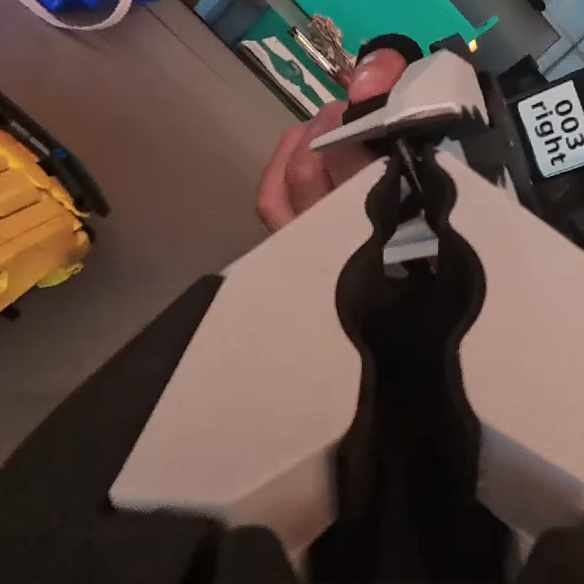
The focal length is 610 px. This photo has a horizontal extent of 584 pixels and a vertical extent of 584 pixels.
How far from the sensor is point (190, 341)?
89 millimetres

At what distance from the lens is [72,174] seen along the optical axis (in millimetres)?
272

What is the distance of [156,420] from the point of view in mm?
80

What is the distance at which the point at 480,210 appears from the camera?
0.105 meters

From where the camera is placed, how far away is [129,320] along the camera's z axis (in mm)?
326

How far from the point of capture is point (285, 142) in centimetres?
28.3

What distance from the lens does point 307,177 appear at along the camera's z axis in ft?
0.847

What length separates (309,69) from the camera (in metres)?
0.980
